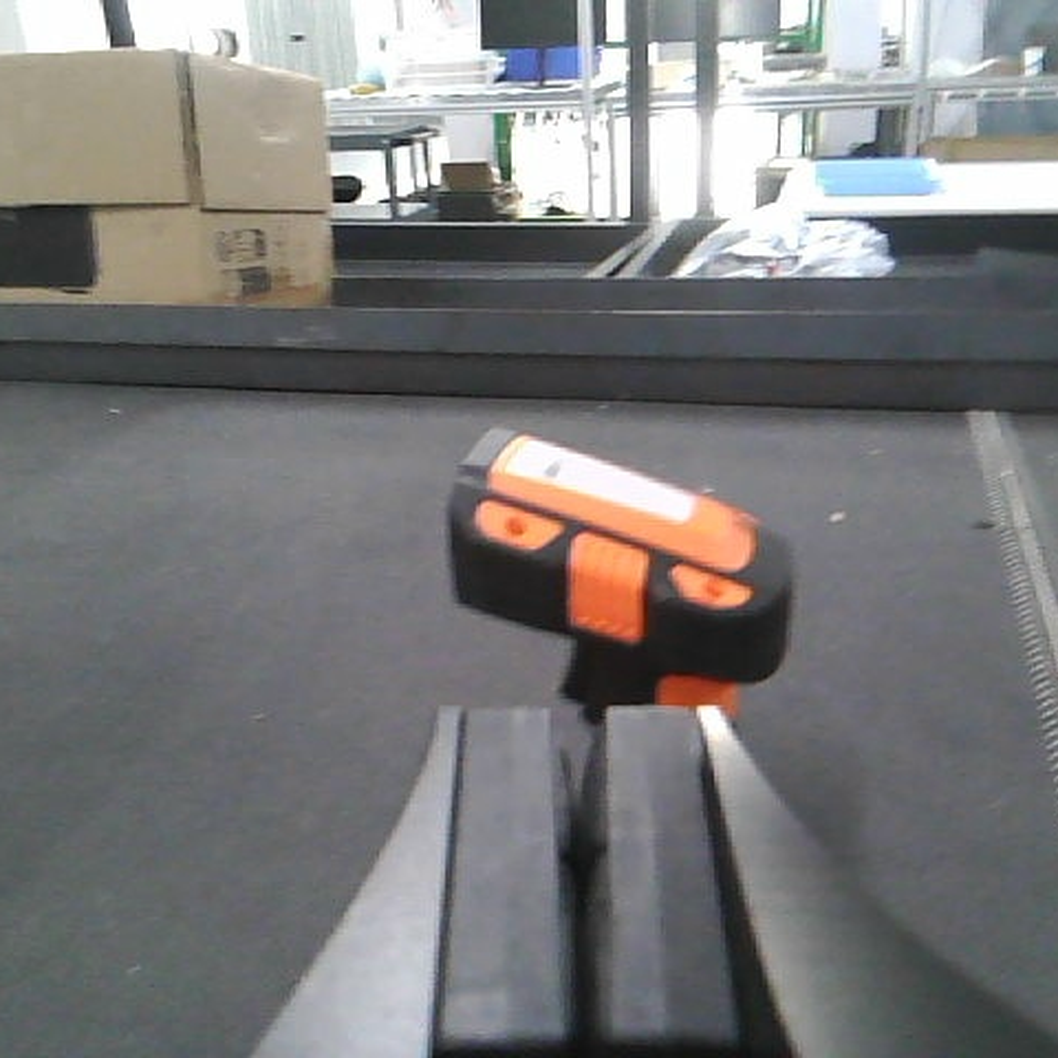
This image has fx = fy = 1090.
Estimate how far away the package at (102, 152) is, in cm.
96.7
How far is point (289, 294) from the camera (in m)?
1.175
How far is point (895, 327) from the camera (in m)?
0.862
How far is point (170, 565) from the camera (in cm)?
69.2
